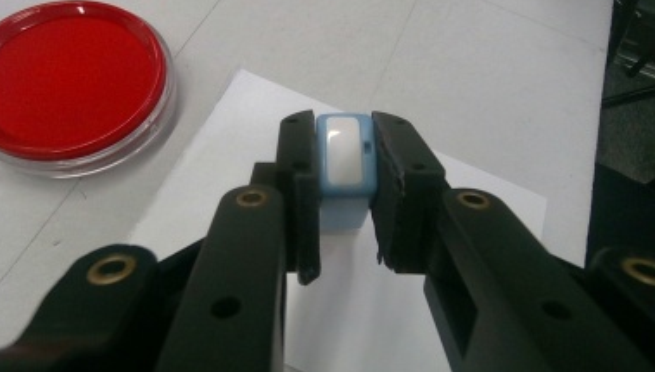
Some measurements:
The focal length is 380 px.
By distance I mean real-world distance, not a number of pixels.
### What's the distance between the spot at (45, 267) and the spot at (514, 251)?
around 149 mm

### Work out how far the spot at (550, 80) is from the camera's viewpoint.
around 196 mm

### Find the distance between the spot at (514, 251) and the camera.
around 66 mm

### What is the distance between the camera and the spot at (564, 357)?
around 47 mm

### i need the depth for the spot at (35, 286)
around 128 mm

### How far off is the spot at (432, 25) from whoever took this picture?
around 200 mm

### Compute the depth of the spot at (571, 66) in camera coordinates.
around 202 mm

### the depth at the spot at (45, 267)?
around 130 mm

